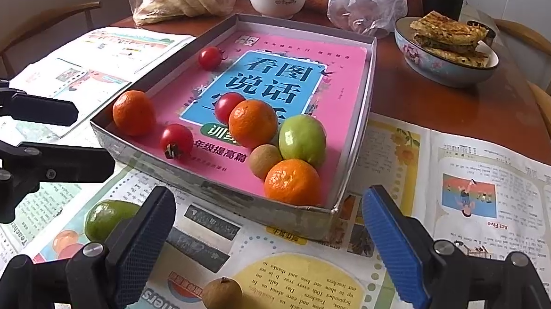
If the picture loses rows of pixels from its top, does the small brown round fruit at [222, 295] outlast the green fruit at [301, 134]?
Yes.

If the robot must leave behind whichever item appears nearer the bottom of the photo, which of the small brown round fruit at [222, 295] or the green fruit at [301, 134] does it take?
The green fruit.

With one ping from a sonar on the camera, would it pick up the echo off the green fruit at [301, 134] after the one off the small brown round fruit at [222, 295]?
Yes.

